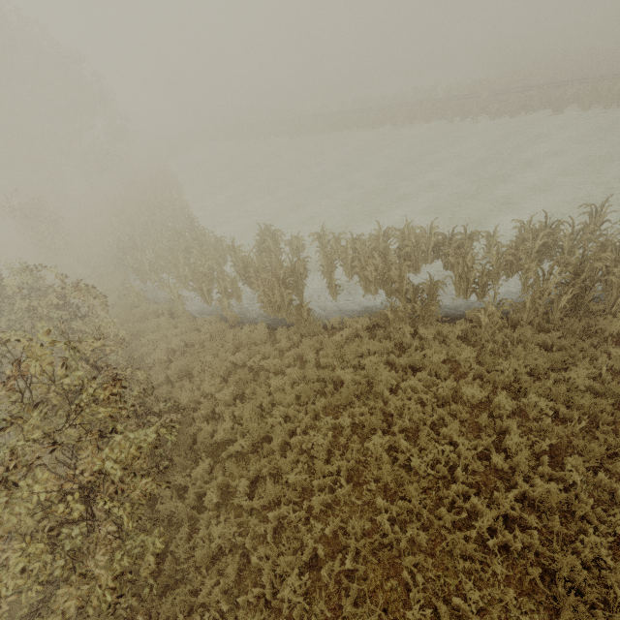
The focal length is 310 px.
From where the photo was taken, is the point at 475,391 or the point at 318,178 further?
the point at 318,178

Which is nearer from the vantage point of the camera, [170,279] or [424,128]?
[170,279]

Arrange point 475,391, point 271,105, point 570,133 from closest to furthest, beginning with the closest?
point 475,391 → point 570,133 → point 271,105

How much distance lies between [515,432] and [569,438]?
1.13m

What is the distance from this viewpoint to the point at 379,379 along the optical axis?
799cm

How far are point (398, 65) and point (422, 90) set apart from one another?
32691mm

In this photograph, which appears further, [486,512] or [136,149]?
[136,149]

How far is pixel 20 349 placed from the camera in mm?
5000

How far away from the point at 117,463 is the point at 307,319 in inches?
255

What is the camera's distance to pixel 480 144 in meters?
22.5

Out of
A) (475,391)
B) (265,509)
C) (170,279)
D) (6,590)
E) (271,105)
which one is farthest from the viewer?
(271,105)

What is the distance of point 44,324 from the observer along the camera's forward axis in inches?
235

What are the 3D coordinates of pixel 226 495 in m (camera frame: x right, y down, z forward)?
(-1.89, 4.19, 7.00)

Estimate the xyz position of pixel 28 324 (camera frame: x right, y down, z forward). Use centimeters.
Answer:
(-765, 38, 843)

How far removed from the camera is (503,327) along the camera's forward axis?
875cm

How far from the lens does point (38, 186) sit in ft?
91.2

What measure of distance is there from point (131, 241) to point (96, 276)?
8.87 ft

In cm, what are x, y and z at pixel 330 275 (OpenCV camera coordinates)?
(74, -122, 1098)

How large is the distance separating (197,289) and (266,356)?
4.59 metres

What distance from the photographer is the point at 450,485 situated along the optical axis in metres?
6.09
